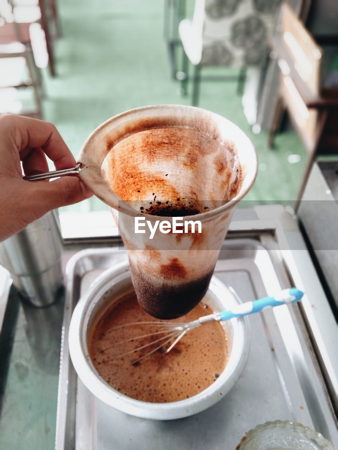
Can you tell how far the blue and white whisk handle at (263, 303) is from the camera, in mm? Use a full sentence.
From where the picture was taken, the blue and white whisk handle at (263, 303) is about 572 mm away.
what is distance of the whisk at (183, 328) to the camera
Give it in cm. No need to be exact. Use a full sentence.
The estimated depth of the whisk at (183, 328) from the camera is 58 cm.
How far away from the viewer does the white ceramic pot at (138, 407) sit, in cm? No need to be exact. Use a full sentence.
From the viewpoint of this photo, the white ceramic pot at (138, 407) is 50 cm away.
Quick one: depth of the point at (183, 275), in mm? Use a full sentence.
The point at (183, 275) appears at a camera distance of 498 mm.
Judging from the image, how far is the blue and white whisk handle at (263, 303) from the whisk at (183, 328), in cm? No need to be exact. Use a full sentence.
The blue and white whisk handle at (263, 303) and the whisk at (183, 328) sit about 8 cm from each other.
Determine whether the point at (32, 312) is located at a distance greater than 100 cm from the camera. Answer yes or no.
No
